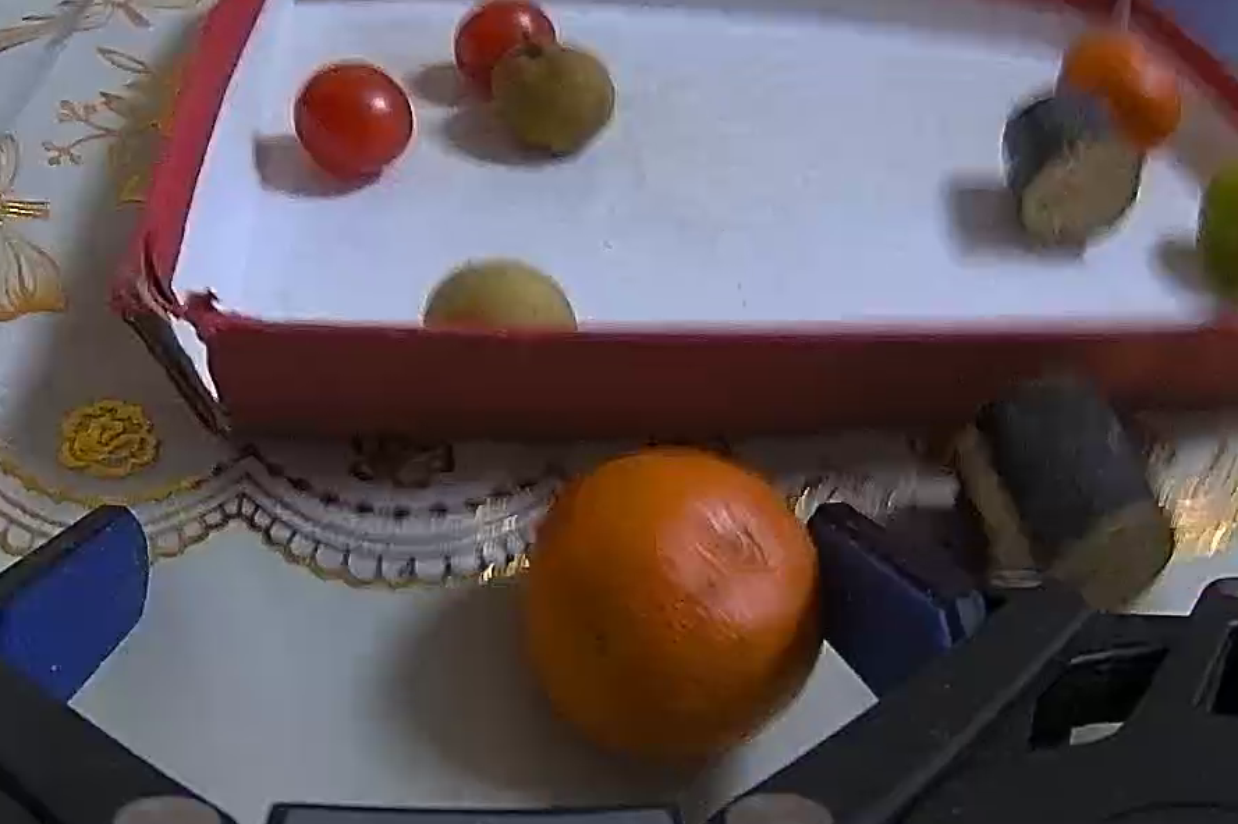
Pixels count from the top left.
(1) in this photo, which way does the tomato at column 348, row 116 have to slide to end up at the orange at column 674, row 574: right or left?
Solution: Right
(2) Determine whether the orange at column 674, row 574 is down or up from the tomato at column 348, row 116 in the image.
Solution: Down
(3) Taking the orange at column 674, row 574 as the reference, is the tomato at column 348, row 116 closer or farther from the camera's point of view?
Solution: Farther
(4) For moving the tomato at column 348, row 116 to the kiwi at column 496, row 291, state the direction in the image: up or down.
Solution: Down
(5) Is the kiwi supposed to come closer to the camera or go farther from the camera to get to the orange at column 674, row 574?
Solution: Closer
